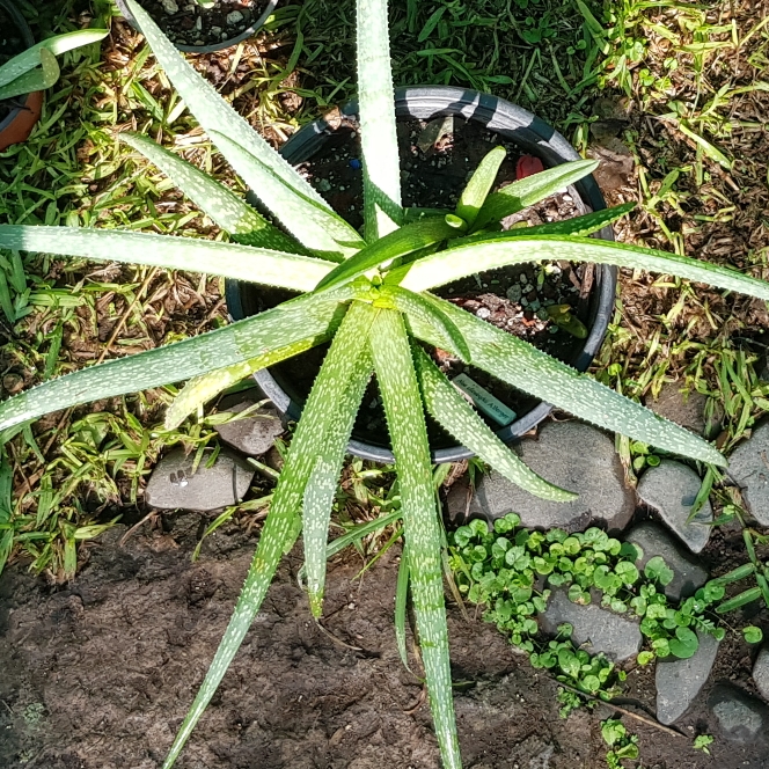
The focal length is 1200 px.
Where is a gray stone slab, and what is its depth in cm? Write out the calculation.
Position in the image: (568, 470)
Endpoints: (449, 498), (623, 473)
Size in pixels = √((623 - 449)² + (498 - 473)²) = 176 px
Real size ≈ 16.1 cm
Depth = focal length × real size / size in pixels = 1200 × 16.1 / 176 = 109.8 cm
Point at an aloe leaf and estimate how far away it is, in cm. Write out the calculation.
Position in the image: (285, 508)
Endpoints: (170, 766), (368, 307)
Size in pixels = √((368 - 170)² + (766 - 307)²) = 500 px
Real size ≈ 34.8 cm
Depth = focal length × real size / size in pixels = 1200 × 34.8 / 500 = 83.5 cm
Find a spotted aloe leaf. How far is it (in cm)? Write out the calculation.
Position in the image: (564, 386)
Endpoints: (414, 316), (724, 464)
Size in pixels = √((724 - 414)² + (464 - 316)²) = 344 px
Real size ≈ 23.7 cm
Depth = focal length × real size / size in pixels = 1200 × 23.7 / 344 = 82.7 cm
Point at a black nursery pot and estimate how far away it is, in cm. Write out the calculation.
Position in the image: (507, 131)
Endpoints: (348, 447), (521, 110)
Size in pixels = √((521 - 348)² + (447 - 110)²) = 379 px
Real size ≈ 31.0 cm
Depth = focal length × real size / size in pixels = 1200 × 31.0 / 379 = 98.2 cm
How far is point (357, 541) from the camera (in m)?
1.085
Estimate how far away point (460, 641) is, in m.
1.096
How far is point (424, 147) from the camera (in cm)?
105.0
